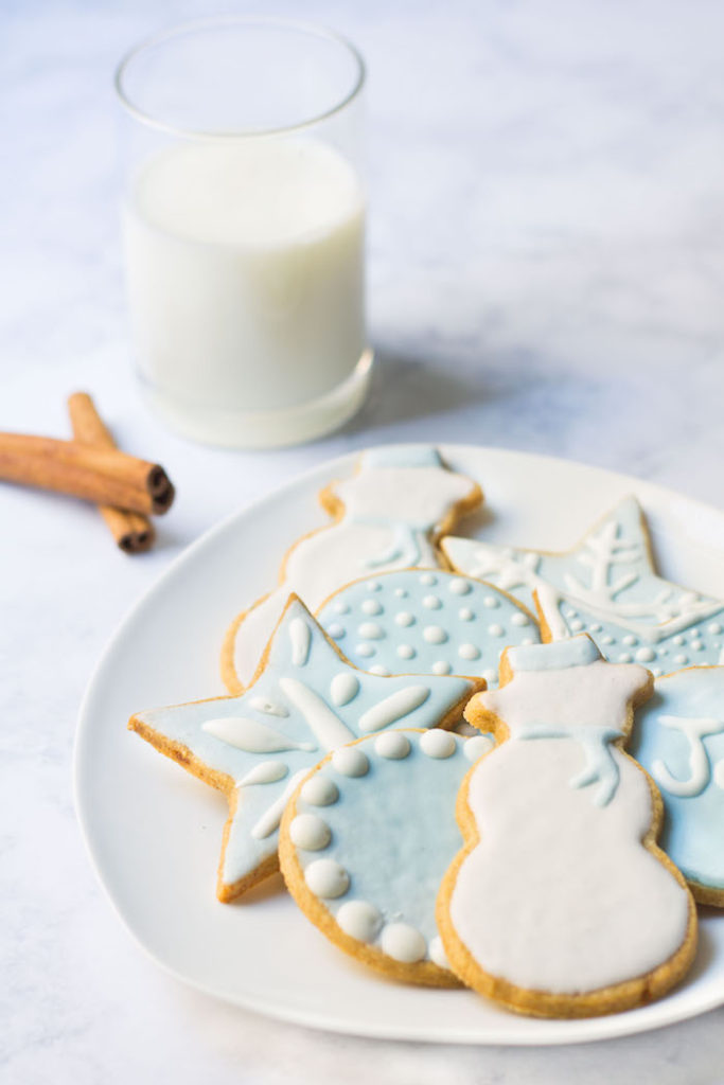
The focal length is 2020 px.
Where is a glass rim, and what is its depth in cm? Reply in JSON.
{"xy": [236, 21], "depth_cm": 60.9}
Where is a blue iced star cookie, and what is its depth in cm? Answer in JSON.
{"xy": [287, 732], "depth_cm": 48.2}
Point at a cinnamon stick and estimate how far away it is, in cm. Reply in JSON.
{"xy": [113, 516], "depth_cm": 59.0}
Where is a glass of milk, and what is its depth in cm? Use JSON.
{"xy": [246, 229], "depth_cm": 57.9}
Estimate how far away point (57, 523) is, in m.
0.596
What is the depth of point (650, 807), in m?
0.459
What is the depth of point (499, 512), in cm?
56.7
